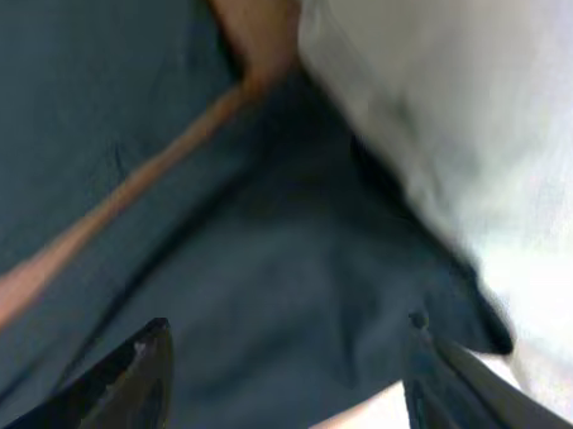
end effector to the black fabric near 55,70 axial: 4.7 in
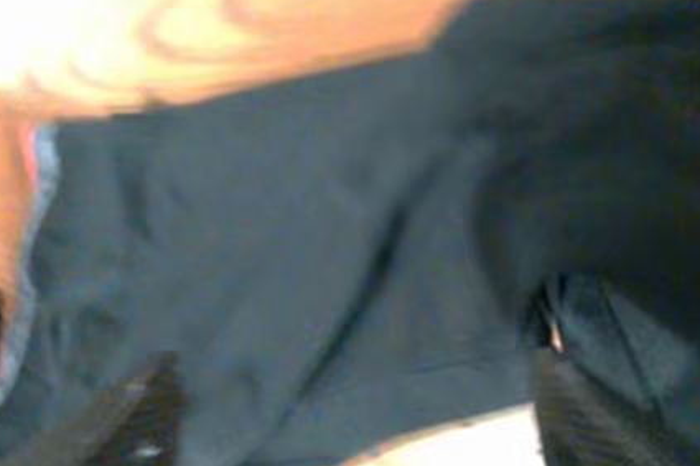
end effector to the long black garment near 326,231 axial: 5.4 in
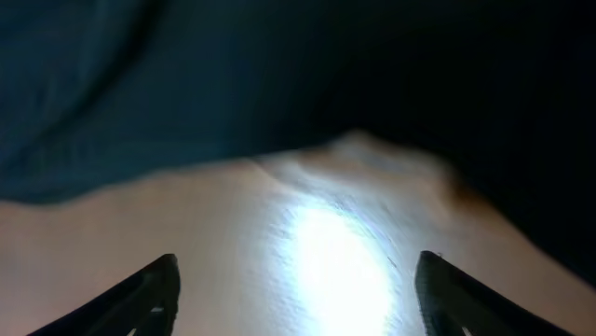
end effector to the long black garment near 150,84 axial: 3.5 in
